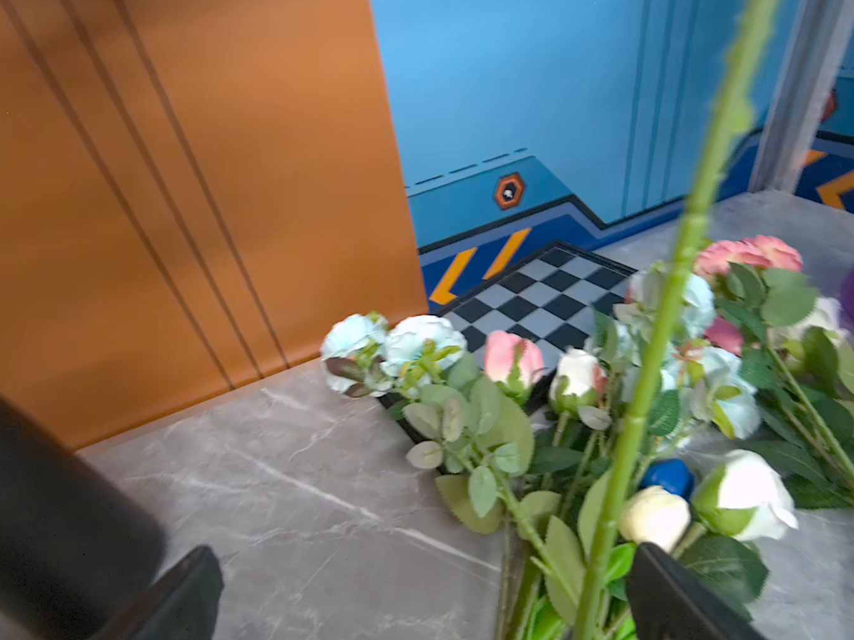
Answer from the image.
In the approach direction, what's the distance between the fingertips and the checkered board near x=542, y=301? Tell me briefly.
37.9 cm along the approach axis.

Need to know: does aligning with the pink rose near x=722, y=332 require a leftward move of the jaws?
nope

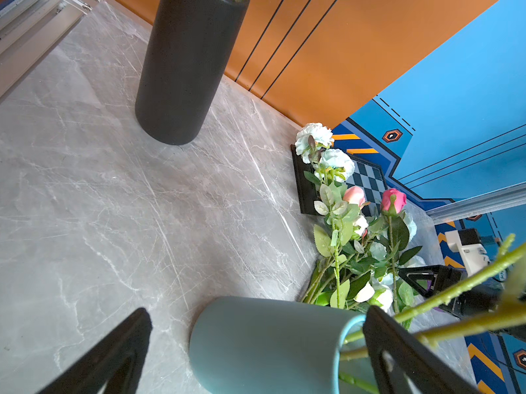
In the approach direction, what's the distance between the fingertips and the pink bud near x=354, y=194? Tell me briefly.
33.0 cm along the approach axis.

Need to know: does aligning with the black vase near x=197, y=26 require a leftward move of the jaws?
yep

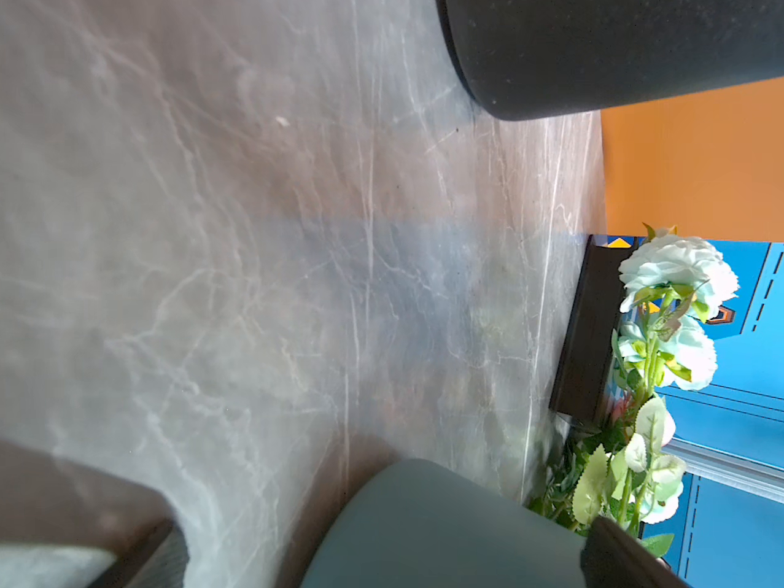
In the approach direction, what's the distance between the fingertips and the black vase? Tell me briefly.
9.2 cm along the approach axis.

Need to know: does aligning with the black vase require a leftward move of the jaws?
nope

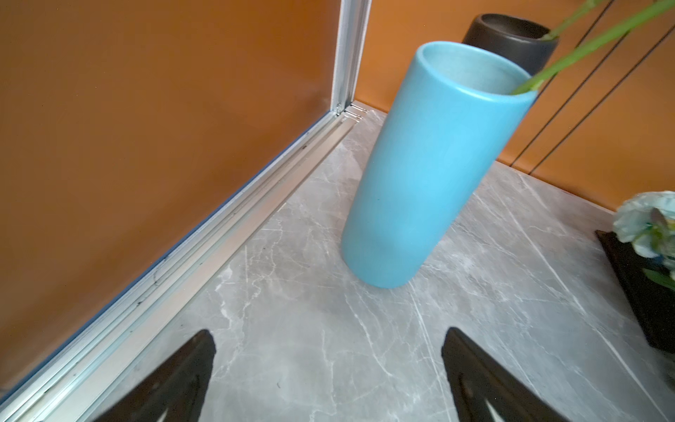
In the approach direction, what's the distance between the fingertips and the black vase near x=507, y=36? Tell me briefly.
16.9 cm along the approach axis.

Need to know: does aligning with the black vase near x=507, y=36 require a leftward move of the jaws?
nope

